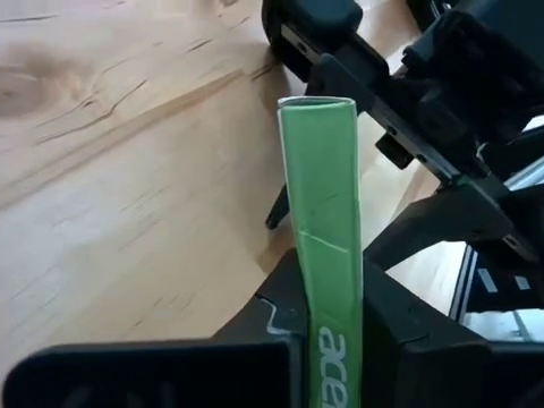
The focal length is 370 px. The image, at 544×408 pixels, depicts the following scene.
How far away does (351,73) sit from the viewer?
0.155 metres

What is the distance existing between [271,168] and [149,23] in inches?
3.41

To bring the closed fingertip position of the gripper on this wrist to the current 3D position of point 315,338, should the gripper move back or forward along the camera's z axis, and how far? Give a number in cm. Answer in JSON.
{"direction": "back", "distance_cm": 3.8}

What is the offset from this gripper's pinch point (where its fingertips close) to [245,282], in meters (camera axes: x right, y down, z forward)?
(-0.031, 0.015, 0.056)

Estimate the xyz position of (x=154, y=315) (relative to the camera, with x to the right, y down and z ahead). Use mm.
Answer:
(-42, 40, 134)

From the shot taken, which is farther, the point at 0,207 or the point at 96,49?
the point at 96,49

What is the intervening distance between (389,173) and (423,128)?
0.130m

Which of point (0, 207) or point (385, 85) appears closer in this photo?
point (0, 207)

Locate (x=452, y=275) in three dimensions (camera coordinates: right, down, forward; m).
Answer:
(0.158, 0.063, 0.308)

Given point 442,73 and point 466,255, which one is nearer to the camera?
point 442,73

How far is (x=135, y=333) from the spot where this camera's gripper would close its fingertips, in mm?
73

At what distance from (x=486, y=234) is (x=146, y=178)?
0.147 meters

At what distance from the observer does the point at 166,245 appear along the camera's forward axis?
0.474ft

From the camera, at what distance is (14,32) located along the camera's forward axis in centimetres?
13.0

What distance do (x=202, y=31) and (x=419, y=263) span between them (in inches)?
8.52

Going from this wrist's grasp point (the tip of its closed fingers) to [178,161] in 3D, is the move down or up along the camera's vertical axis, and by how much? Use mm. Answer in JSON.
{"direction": "up", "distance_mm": 38}

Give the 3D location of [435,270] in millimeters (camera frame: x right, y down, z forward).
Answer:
(133, 54, 288)

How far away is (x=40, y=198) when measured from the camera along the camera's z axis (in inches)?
4.77

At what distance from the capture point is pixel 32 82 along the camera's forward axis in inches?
5.09

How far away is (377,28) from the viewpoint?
342 mm

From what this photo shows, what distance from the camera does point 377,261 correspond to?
0.554 feet

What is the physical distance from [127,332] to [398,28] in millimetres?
387

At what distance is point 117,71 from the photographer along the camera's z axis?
0.494ft

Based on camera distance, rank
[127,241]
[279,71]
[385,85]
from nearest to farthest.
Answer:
[127,241] → [385,85] → [279,71]

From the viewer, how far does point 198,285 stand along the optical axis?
149 millimetres

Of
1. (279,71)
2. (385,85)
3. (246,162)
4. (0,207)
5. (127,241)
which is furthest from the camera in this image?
(279,71)

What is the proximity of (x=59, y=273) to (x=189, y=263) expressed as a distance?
4.5 centimetres
